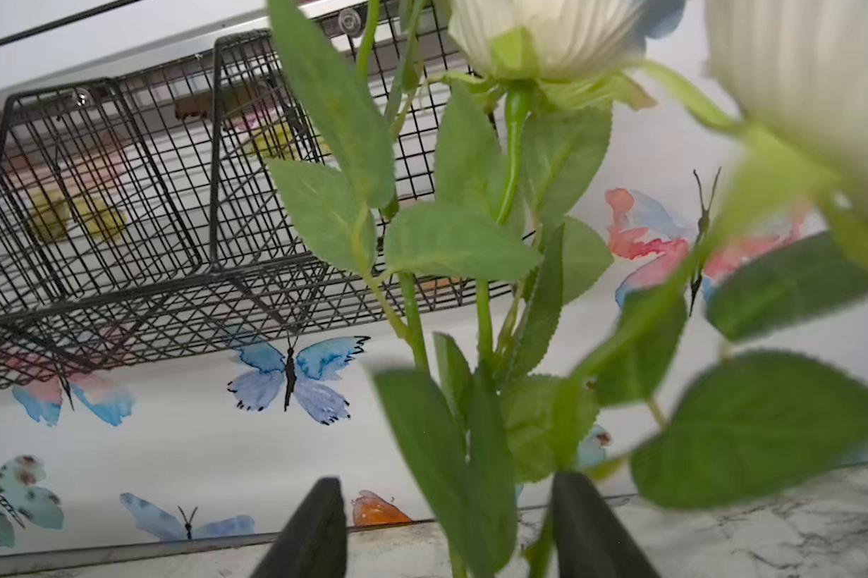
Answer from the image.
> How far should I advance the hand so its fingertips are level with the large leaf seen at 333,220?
About 7.8 cm.
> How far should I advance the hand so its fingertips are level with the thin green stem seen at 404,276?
About 7.1 cm.
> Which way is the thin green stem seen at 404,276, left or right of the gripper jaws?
Left.
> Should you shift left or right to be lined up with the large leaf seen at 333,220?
Left.
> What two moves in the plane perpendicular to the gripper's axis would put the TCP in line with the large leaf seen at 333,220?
3.5 cm to the left, 2.3 cm up.
